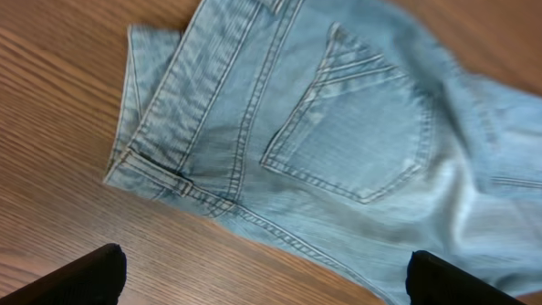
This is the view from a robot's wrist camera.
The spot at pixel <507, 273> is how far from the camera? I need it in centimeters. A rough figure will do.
34
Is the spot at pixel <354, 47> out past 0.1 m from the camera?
yes
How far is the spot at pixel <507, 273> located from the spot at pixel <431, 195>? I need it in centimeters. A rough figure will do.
15
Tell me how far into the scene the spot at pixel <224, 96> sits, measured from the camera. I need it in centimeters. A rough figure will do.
25
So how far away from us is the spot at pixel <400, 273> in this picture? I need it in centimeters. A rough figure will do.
31
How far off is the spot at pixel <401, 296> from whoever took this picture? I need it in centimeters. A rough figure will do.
31
